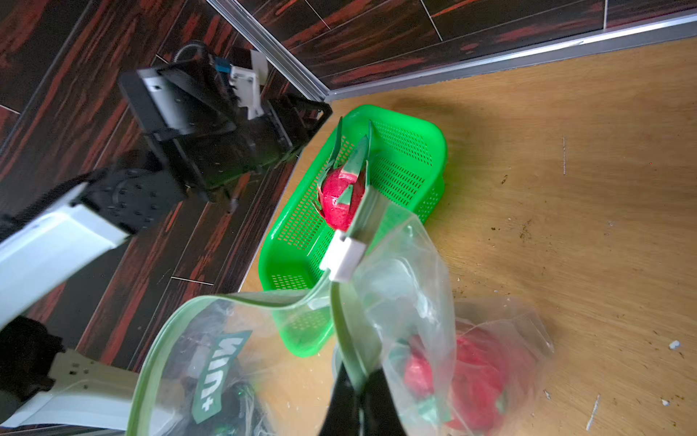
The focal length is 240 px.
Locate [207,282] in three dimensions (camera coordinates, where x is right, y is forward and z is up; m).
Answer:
(-0.438, 0.731, -0.185)

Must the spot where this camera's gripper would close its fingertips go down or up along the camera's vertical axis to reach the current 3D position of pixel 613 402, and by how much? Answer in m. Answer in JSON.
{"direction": "down", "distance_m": 0.106}

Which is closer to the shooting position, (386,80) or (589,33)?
(589,33)

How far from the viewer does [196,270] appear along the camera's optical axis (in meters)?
0.704

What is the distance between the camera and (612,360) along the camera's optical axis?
8.94 inches

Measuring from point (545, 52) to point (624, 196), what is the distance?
245 mm

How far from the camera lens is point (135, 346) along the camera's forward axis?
64.6 centimetres

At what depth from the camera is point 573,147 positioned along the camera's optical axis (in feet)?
1.005

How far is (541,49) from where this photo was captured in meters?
0.382

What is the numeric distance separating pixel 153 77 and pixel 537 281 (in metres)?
0.441

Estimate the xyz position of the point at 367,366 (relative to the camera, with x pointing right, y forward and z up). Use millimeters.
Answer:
(5, 77, -44)

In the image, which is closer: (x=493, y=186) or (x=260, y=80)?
(x=260, y=80)

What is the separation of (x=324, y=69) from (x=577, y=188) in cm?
65.5

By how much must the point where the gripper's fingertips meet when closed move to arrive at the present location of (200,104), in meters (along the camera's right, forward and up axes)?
(-0.152, 0.147, 0.154)

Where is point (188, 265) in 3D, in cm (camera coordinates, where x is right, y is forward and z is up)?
(-46.6, 68.9, -12.9)

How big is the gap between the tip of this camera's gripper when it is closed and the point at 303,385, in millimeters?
424

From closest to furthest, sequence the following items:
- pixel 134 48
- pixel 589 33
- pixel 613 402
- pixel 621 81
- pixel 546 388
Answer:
pixel 613 402 < pixel 546 388 < pixel 621 81 < pixel 589 33 < pixel 134 48

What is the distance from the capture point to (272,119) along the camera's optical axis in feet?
0.978

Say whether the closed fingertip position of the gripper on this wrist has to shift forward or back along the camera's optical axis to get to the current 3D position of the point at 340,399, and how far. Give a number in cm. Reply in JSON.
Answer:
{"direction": "back", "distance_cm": 2.6}

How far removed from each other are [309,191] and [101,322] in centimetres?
60.0

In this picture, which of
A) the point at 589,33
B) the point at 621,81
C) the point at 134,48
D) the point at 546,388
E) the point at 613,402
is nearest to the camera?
the point at 613,402

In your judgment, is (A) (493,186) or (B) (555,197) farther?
(A) (493,186)

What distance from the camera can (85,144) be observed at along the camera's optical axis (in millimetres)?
510

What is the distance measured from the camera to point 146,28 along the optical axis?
535 mm

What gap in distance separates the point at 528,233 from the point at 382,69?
492 mm

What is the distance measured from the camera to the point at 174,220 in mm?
644

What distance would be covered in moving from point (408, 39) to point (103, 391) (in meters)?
0.716
